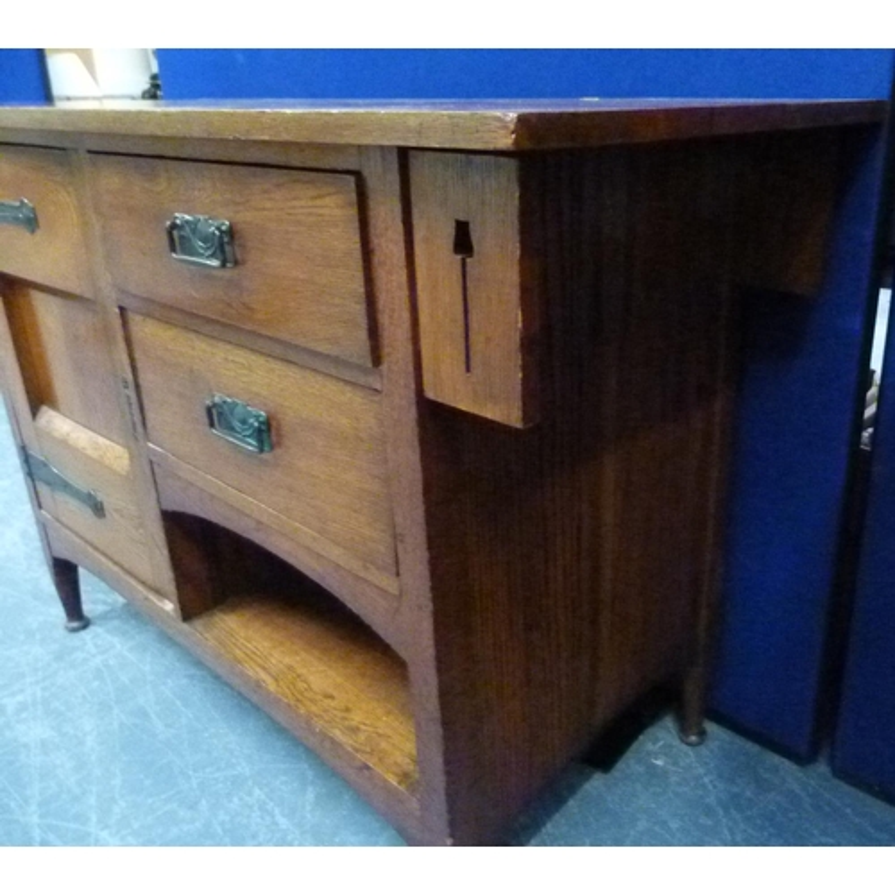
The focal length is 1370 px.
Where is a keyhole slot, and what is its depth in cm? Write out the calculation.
Position in the image: (464, 278)
Edge pixels: (462, 221), (469, 371)
Span in pixels = √((469 - 462)² + (371 - 221)²) = 150 px
Physical span ≈ 15.0 cm
Depth = focal length · physical span / span in pixels = 1370 · 15.0 / 150 = 137.0 cm
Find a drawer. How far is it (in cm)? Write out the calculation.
Position in the image: (244, 235)
Edge pixels: (93, 185), (366, 292)
Span in pixels = √((366 - 93)² + (292 - 185)²) = 293 px
Physical span ≈ 33.1 cm
Depth = focal length · physical span / span in pixels = 1370 · 33.1 / 293 = 154.8 cm
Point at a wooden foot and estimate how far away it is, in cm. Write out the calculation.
Position in the image: (693, 709)
Edge pixels: (691, 745), (695, 668)
Span in pixels = √((695 - 691)² + (745 - 668)²) = 77 px
Physical span ≈ 11.3 cm
Depth = focal length · physical span / span in pixels = 1370 · 11.3 / 77 = 201.1 cm
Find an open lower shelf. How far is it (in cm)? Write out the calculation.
Position in the image: (310, 659)
Edge pixels: (213, 527), (414, 763)
Span in pixels = √((414 - 213)² + (763 - 527)²) = 310 px
Physical span ≈ 44.2 cm
Depth = focal length · physical span / span in pixels = 1370 · 44.2 / 310 = 195.3 cm
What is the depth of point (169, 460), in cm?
186.0
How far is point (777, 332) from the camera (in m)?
1.78
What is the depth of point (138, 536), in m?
2.02
